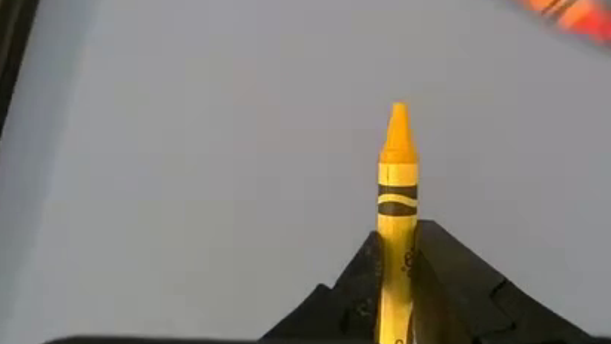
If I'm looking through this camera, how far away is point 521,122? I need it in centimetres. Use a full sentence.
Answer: Point 521,122 has a depth from the camera of 16.9 cm.
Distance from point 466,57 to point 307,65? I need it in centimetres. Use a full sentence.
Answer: Taking depth into account, point 307,65 and point 466,57 are 6.0 cm apart.
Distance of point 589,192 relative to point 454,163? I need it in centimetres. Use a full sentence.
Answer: A straight line from point 454,163 to point 589,192 would be 4.8 cm long.
